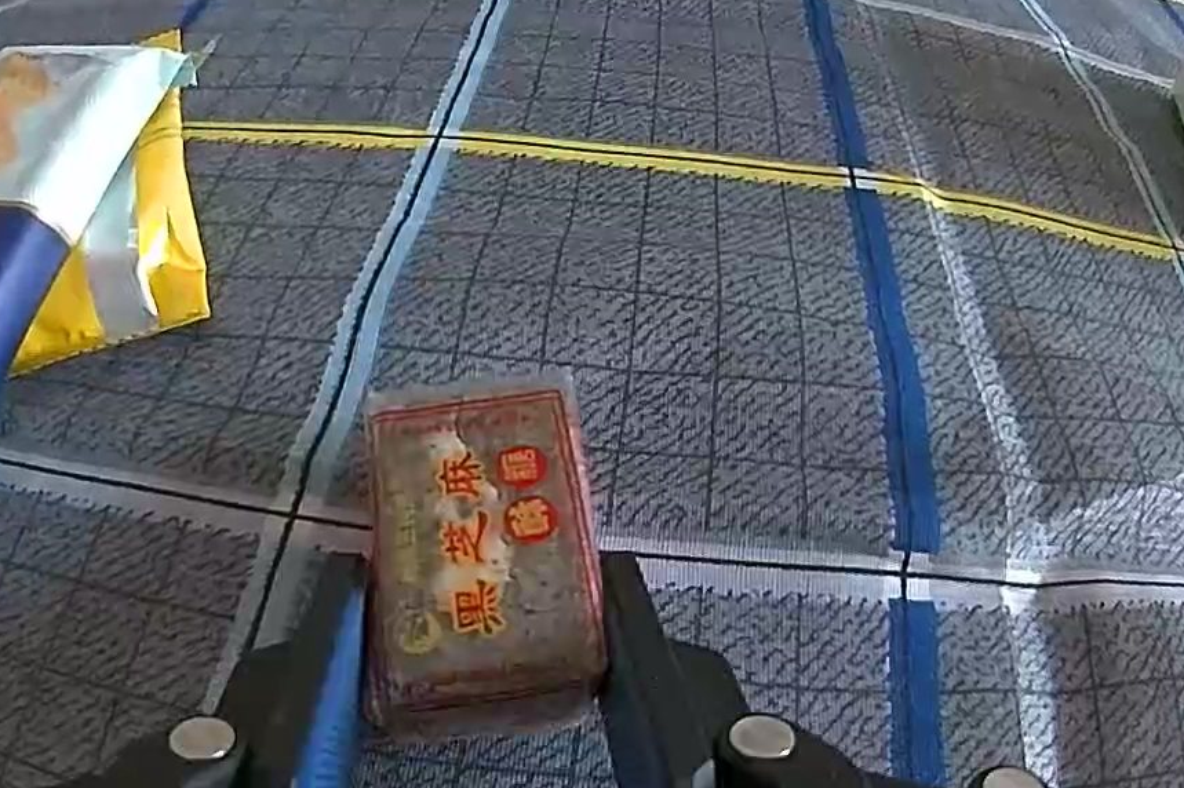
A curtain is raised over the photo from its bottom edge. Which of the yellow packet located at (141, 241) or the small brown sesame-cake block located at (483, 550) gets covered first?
The small brown sesame-cake block.

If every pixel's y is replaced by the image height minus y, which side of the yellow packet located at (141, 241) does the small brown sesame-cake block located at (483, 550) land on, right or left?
Right.

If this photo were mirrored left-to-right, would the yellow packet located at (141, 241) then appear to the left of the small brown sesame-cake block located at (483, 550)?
No.

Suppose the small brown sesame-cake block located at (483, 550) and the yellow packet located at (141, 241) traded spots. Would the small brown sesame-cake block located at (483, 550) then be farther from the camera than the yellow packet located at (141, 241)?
Yes.

